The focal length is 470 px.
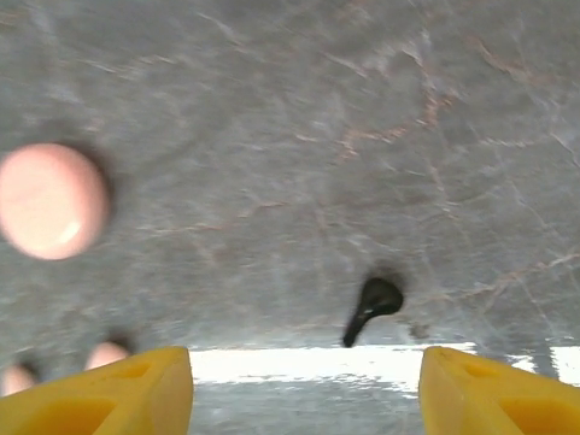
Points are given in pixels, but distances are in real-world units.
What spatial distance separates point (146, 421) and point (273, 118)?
127mm

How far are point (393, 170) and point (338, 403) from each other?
0.323ft

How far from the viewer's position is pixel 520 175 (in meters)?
0.158

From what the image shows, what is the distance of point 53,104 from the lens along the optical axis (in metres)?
0.205

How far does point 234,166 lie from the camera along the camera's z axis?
187 mm

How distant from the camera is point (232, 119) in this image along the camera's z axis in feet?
0.601

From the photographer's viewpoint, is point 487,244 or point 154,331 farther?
point 154,331

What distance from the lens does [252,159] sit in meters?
0.184

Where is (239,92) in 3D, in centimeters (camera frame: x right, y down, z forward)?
(-1.9, -4.8, 18.0)

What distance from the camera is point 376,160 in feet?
0.561

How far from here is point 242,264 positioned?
0.195m

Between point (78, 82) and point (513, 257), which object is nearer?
point (513, 257)

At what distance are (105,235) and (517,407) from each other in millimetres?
183

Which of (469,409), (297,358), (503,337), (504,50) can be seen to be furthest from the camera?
(297,358)

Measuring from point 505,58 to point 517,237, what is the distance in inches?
2.43

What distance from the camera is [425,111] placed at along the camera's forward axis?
0.162 metres

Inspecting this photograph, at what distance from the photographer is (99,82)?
196 millimetres

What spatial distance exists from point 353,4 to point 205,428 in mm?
189

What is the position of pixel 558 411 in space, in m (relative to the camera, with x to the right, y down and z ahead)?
(0.040, 0.029, 0.070)

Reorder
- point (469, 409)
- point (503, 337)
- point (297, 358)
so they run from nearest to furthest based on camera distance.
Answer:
point (469, 409), point (503, 337), point (297, 358)

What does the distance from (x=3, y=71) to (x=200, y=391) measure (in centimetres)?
16.7

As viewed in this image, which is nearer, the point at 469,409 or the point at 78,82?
the point at 469,409

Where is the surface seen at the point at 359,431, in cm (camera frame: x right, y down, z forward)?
(2.9, 8.8, 19.7)
